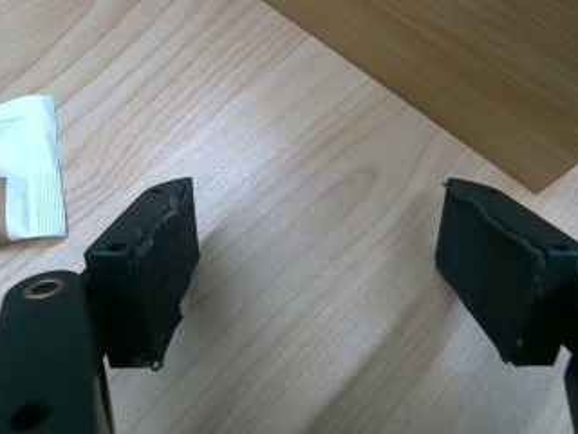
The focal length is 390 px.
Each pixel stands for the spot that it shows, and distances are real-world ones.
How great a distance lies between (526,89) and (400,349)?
0.225 feet

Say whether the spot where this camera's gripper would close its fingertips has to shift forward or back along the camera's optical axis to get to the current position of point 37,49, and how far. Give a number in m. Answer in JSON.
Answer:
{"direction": "forward", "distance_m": 0.018}

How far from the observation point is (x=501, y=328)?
69 millimetres

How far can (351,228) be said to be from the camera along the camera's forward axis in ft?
0.348

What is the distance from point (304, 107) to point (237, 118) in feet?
0.069

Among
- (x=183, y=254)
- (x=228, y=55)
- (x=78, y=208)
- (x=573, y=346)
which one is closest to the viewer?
(x=573, y=346)

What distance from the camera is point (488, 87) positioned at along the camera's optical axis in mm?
98

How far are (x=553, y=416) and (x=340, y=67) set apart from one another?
11.1 centimetres

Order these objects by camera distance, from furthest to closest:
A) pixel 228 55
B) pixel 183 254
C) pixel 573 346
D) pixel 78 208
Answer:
1. pixel 228 55
2. pixel 78 208
3. pixel 183 254
4. pixel 573 346

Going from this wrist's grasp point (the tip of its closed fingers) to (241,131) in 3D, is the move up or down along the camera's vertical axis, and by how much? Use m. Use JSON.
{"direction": "up", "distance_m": 0.032}

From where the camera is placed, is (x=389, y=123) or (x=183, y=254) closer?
(x=183, y=254)

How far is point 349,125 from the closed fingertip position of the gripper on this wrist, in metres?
0.036

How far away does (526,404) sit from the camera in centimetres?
8.9

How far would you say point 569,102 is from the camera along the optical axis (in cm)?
8.6

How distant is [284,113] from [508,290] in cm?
8.0

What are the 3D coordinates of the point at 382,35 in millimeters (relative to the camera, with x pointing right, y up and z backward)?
(27, 52, -111)

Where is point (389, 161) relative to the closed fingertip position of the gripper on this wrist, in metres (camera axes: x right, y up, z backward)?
(0.018, 0.023, -0.002)

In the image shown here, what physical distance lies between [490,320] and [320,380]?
40 millimetres

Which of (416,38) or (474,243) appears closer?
(474,243)

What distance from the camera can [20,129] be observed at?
0.383 ft

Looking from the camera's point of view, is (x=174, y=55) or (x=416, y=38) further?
(x=174, y=55)

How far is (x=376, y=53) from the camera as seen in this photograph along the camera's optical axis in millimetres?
117

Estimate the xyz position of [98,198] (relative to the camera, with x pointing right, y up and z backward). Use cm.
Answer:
(-5.3, 0.5, -11.0)

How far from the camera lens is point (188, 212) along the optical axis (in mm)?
88

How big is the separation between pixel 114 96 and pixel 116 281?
0.080 m

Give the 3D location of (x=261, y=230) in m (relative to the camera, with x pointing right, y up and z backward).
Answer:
(-0.008, -0.004, -0.106)

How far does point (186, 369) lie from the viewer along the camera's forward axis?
92mm
